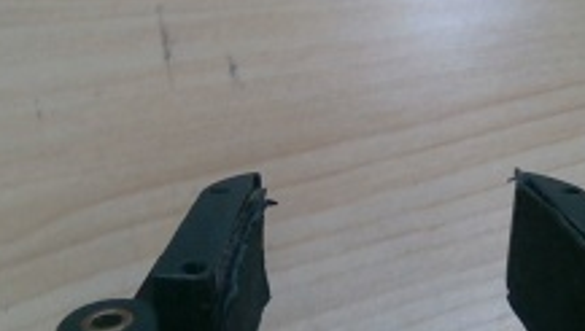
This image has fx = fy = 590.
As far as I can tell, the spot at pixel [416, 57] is 8.4 inches from the camera.
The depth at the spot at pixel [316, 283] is 6.2 inches.
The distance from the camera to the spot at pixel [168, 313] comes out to 2.8 inches.
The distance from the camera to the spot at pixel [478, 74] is 8.2 inches.
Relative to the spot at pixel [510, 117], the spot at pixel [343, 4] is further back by 1.3 inches.
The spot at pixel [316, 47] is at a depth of 8.4 inches.
